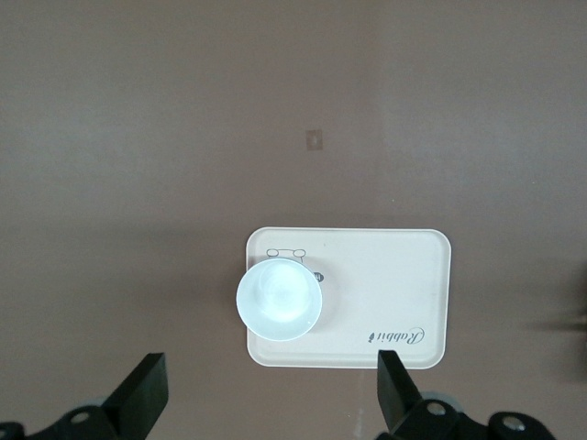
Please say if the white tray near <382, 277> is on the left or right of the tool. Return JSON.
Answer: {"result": "right"}
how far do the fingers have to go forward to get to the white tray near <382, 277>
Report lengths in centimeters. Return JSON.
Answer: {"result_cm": 37.4}
